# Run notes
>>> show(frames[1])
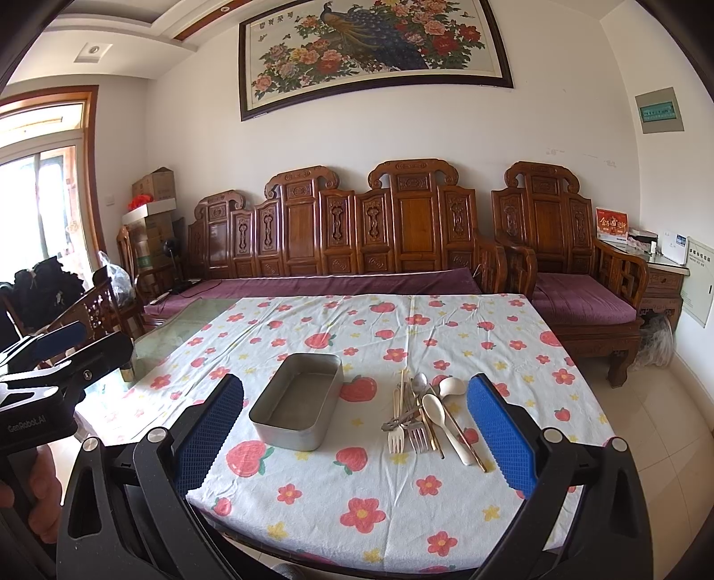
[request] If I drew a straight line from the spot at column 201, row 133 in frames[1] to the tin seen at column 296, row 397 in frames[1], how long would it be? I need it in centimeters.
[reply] 219.7
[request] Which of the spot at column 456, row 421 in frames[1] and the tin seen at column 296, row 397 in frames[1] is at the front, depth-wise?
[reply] spot at column 456, row 421 in frames[1]
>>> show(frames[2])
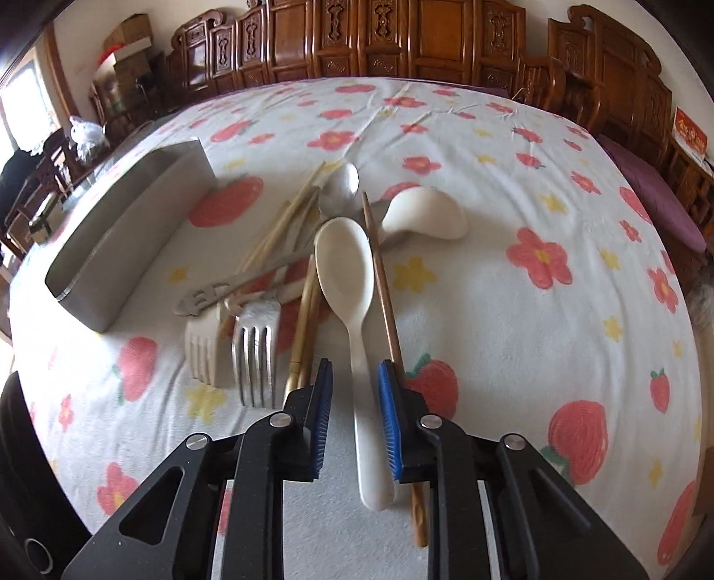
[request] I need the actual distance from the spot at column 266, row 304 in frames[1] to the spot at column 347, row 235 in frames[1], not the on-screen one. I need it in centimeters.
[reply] 77.7
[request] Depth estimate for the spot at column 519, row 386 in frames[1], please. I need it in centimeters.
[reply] 45.4
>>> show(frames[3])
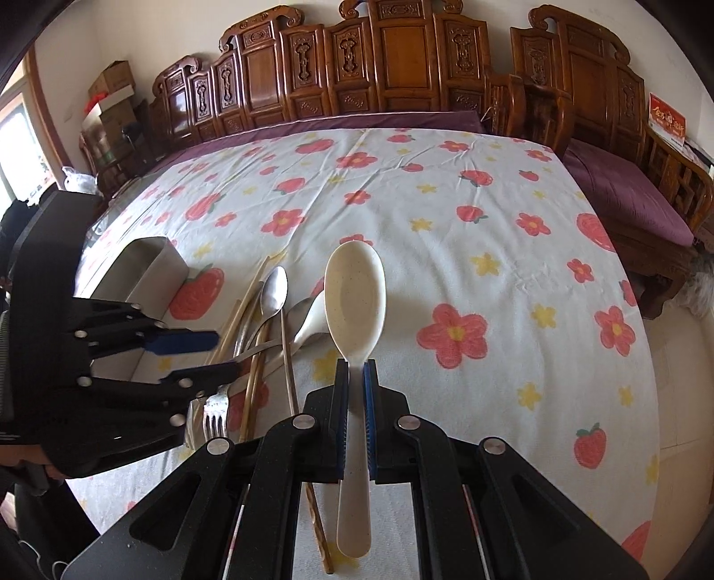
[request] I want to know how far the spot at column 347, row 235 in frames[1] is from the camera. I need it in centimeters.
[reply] 159.4
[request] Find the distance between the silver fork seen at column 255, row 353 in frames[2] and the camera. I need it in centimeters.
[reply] 12.8
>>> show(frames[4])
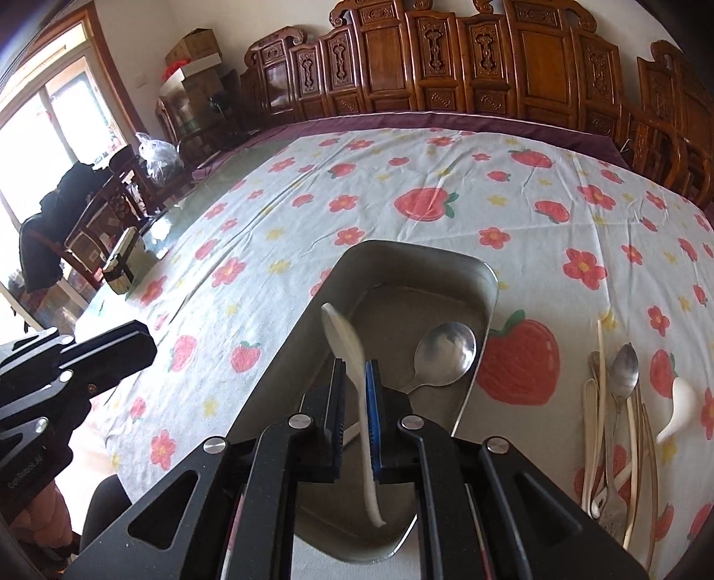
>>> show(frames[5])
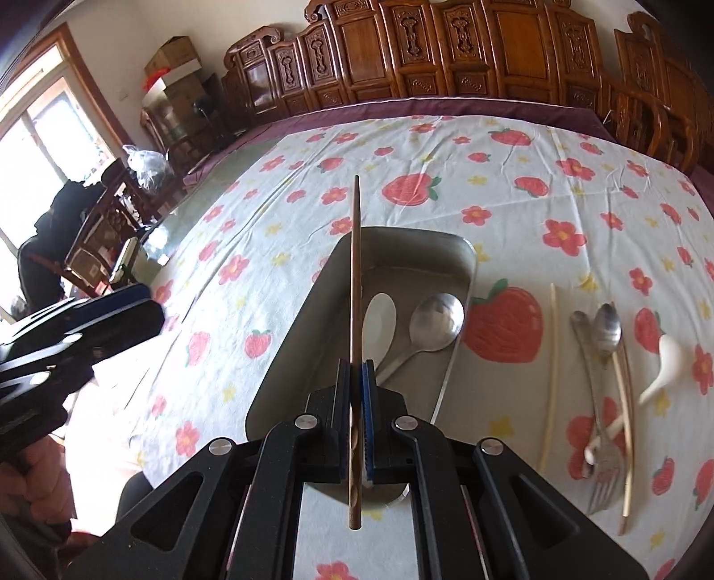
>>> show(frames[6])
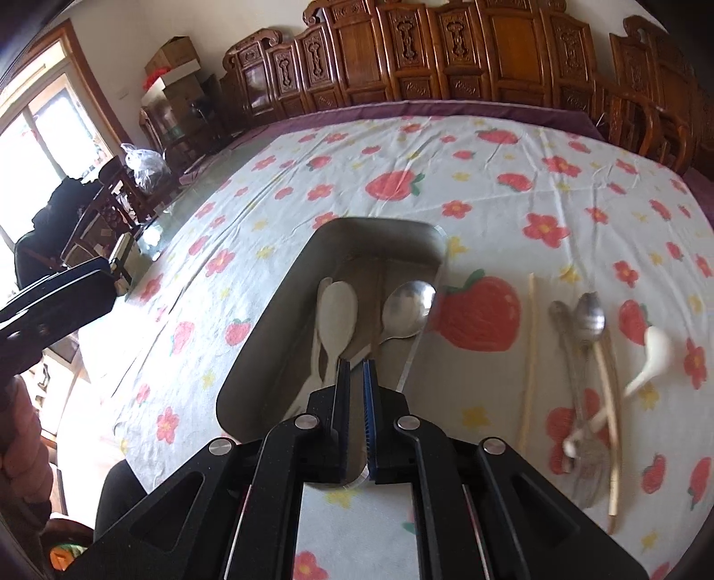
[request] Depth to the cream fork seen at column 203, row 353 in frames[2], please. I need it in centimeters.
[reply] 12.9
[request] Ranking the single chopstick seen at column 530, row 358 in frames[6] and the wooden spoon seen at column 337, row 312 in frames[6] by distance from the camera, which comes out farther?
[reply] wooden spoon
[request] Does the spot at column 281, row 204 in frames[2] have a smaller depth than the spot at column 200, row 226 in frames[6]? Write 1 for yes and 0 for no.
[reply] 1
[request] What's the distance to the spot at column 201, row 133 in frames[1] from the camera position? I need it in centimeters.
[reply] 163.5
